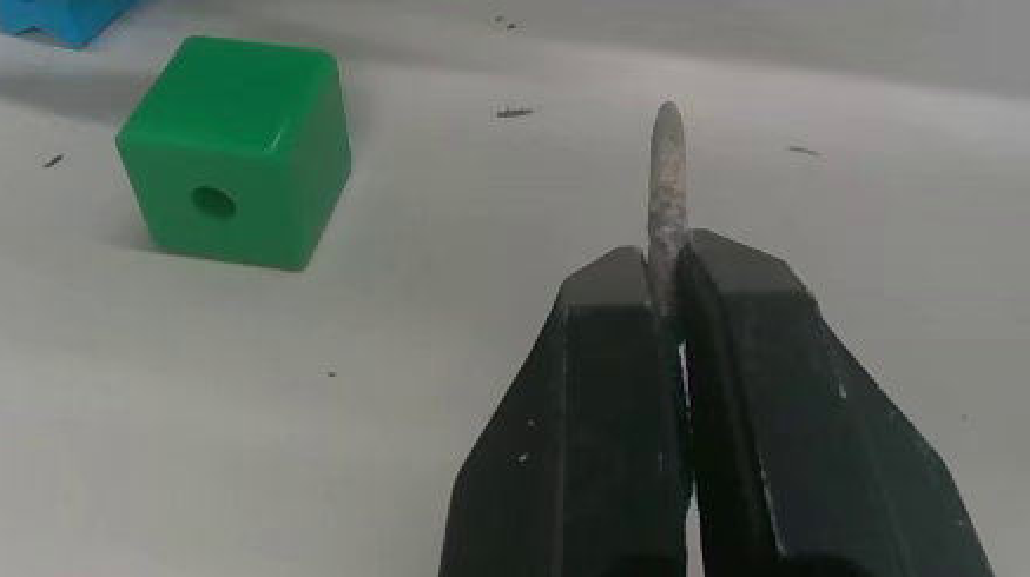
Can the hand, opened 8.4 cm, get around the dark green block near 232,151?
Yes
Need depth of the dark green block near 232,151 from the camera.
15.0 cm
